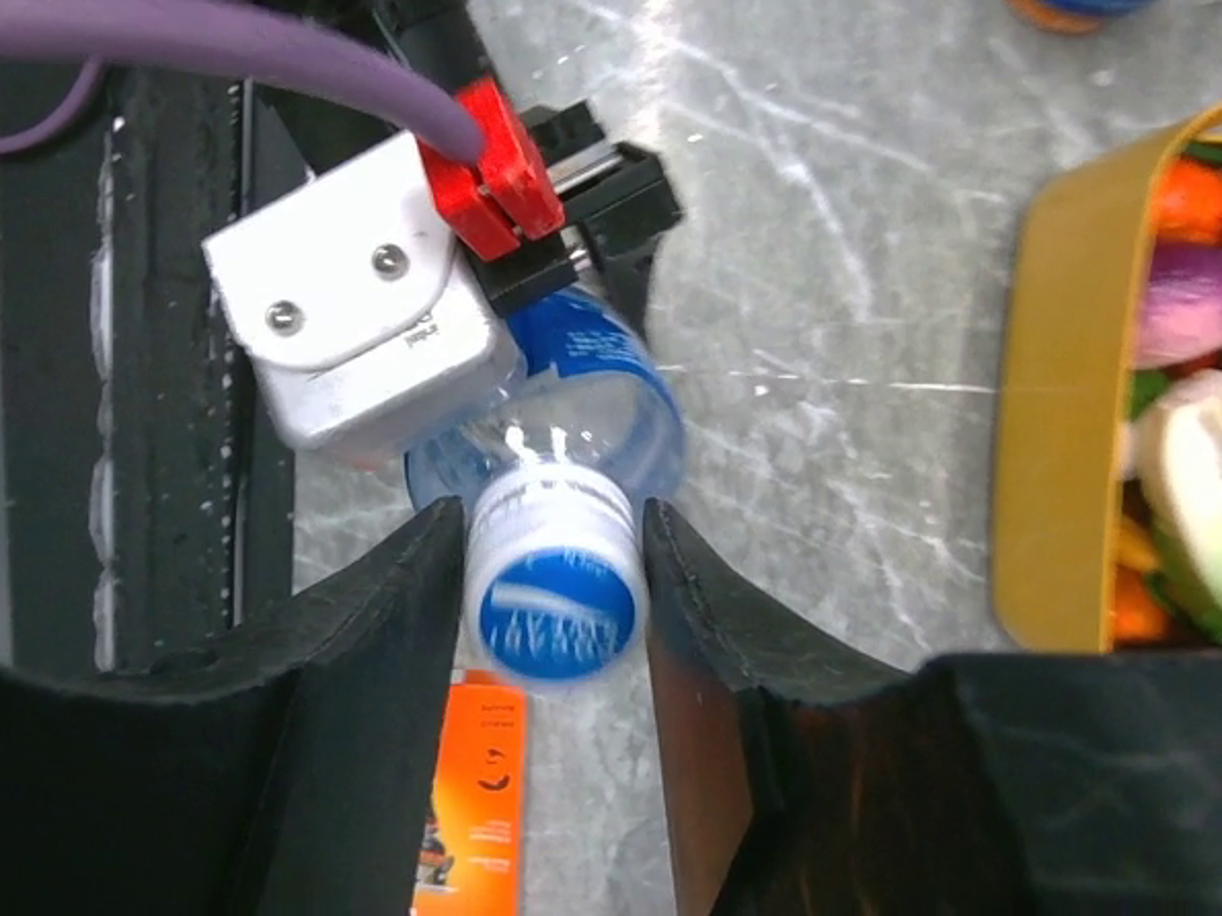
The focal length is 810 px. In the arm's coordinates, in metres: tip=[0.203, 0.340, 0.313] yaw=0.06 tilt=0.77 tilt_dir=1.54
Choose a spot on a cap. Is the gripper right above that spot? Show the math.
Cap: pixel (555, 592)
Going straight down, the gripper lands at: (551, 518)
Gap right in the image ≈ 0.000 m
Gap up in the image ≈ -0.006 m
Image right, in the arm's axes = (cos(yaw), sin(yaw)) = (cos(0.06), sin(0.06)) = (0.998, 0.060)
Image up, in the arm's axes = (-sin(yaw), cos(yaw)) = (-0.060, 0.998)
Move = gap right * image right + gap up * image up = 0.000 * (0.998, 0.060) + (-0.006) * (-0.060, 0.998) = (0.000, -0.006) m
New position = tip + move = (0.203, 0.340) + (0.000, -0.006) = (0.203, 0.334) m
Length of the move = sqrt(0.000^2 + (-0.006)^2) = 0.006 m
Lined up (within 0.02 m)? 0.006 < 0.02, so yes
